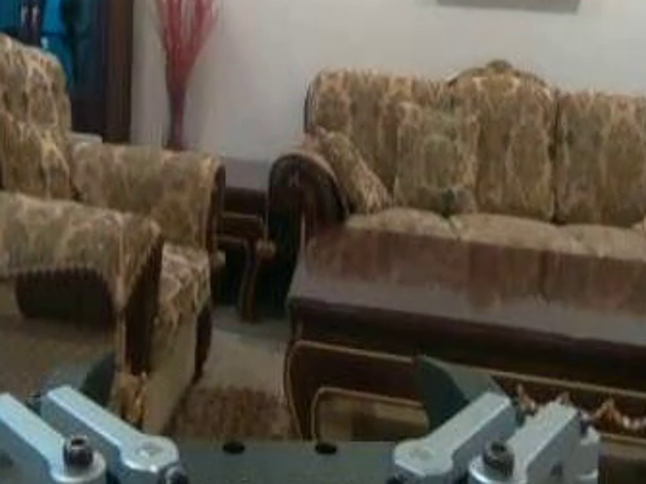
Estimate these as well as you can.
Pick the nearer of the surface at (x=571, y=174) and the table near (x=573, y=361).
The table near (x=573, y=361)
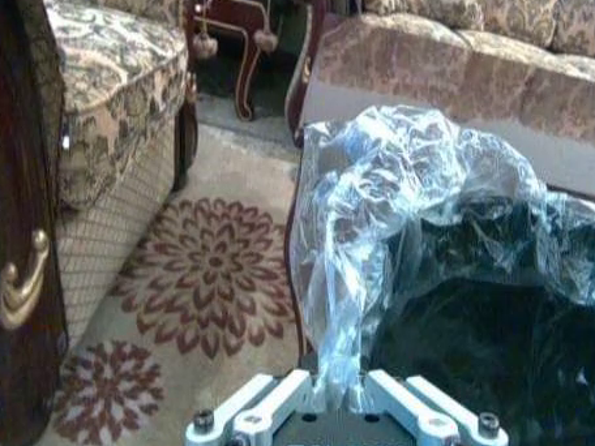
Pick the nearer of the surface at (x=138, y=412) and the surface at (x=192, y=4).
The surface at (x=138, y=412)
